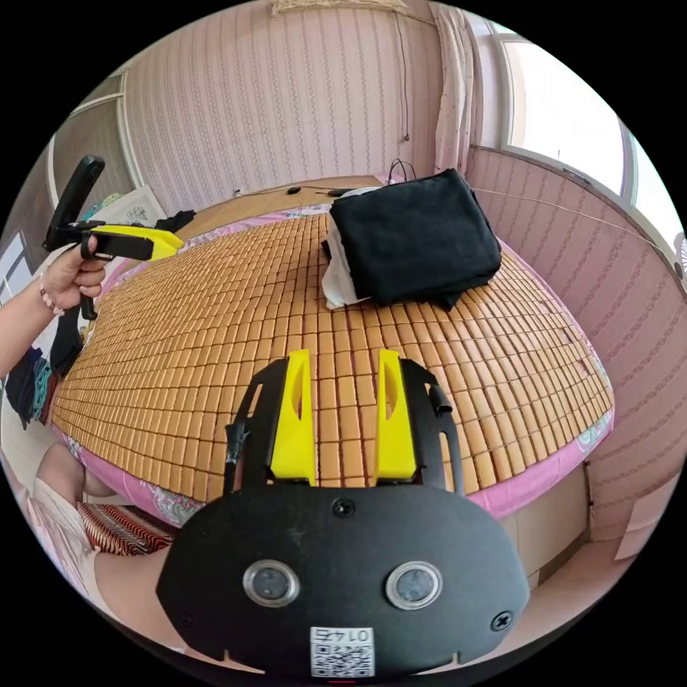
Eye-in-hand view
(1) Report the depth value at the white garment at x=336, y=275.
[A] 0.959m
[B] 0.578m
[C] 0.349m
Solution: C
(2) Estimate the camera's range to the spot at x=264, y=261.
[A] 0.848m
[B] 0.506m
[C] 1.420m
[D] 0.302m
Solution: B
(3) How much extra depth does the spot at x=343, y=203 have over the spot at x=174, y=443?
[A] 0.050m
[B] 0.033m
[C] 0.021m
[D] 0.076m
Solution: D
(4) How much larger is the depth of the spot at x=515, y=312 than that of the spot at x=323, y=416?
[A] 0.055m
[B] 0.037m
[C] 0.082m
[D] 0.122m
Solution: C
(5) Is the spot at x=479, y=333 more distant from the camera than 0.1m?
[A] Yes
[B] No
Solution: A
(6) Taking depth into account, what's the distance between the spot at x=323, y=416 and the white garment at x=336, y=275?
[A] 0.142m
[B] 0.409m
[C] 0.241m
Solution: C
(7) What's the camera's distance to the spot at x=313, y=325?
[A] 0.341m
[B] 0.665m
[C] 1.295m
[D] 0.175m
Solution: A
